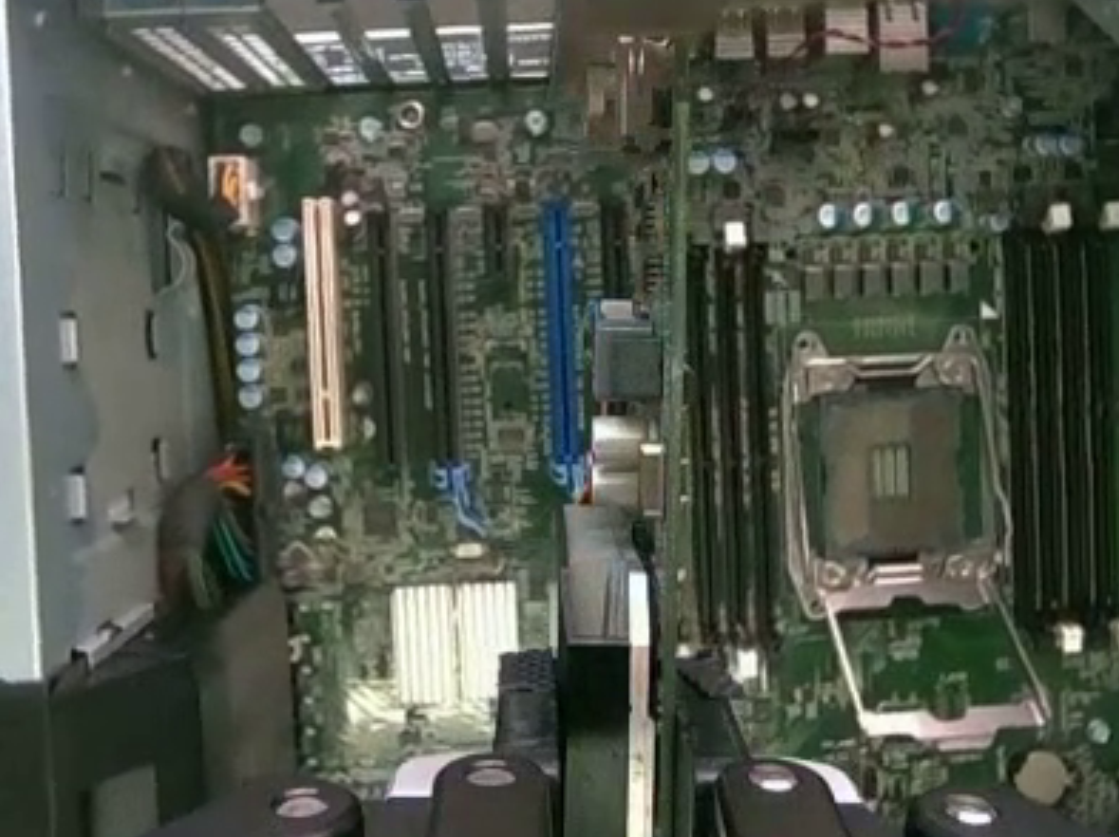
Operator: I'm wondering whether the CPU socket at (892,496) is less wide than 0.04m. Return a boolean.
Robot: false
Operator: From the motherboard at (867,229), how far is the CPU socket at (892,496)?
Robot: around 0.096m
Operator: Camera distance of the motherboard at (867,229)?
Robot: around 0.399m
